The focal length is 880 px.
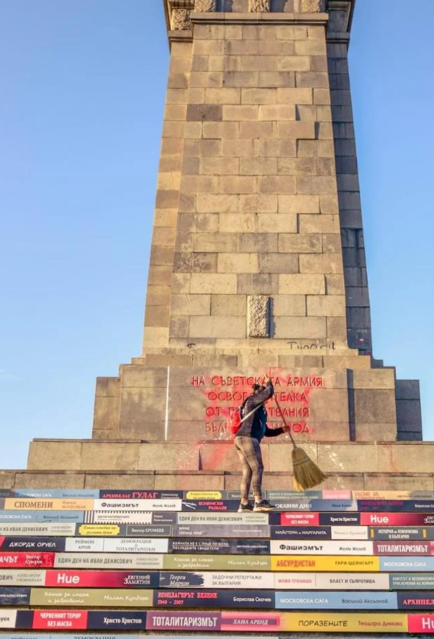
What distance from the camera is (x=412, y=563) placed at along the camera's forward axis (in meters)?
11.4

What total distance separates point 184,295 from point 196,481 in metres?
5.10

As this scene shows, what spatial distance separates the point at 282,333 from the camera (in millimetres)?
19560

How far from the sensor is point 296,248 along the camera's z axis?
2055cm

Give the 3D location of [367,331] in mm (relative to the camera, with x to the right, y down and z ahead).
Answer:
(3515, 274, 20308)

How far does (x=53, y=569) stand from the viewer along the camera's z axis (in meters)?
11.3

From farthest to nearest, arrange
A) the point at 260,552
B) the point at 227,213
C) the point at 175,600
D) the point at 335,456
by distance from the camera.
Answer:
the point at 227,213 > the point at 335,456 > the point at 260,552 > the point at 175,600

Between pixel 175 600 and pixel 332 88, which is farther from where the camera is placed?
pixel 332 88

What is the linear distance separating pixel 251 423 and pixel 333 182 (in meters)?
9.02

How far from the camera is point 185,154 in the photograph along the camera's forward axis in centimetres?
2169

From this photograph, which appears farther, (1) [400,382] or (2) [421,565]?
(1) [400,382]

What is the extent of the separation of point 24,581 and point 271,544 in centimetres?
341

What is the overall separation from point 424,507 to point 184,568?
184 inches

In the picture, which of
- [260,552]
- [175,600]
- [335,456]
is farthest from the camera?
[335,456]

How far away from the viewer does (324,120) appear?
2197cm

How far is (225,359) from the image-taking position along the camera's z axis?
1879 centimetres

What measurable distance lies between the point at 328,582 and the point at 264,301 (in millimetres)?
9768

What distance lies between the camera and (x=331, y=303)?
783 inches

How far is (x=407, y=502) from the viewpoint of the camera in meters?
14.3

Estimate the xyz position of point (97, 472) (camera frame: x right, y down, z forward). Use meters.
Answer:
(-2.24, 2.88, 16.56)

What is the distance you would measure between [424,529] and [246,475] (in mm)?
2862

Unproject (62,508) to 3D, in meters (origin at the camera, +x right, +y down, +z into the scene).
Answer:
(-2.53, 3.09, 14.44)
